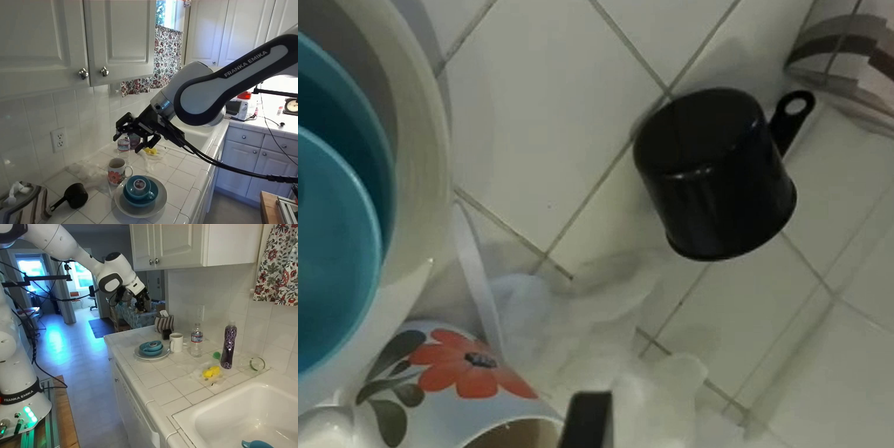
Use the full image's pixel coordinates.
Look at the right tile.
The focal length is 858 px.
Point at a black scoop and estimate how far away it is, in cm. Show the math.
Location: (714, 176)
Endpoints: (716, 261), (724, 86)
Size in the image = √((724 − 716)² + (261 − 86)²) = 175 px
Actual size ≈ 9.2 cm
Depth = focal length × actual size ÷ size in the image = 858 × 9.2 ÷ 175 = 45.1 cm
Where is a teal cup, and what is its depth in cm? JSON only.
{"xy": [328, 176], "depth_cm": 31.6}
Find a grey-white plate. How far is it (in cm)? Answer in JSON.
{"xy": [426, 163], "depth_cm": 39.6}
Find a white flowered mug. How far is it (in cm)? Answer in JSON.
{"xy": [444, 380], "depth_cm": 38.3}
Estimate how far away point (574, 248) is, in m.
0.476
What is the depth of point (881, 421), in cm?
59.6
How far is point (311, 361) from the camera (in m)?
0.331
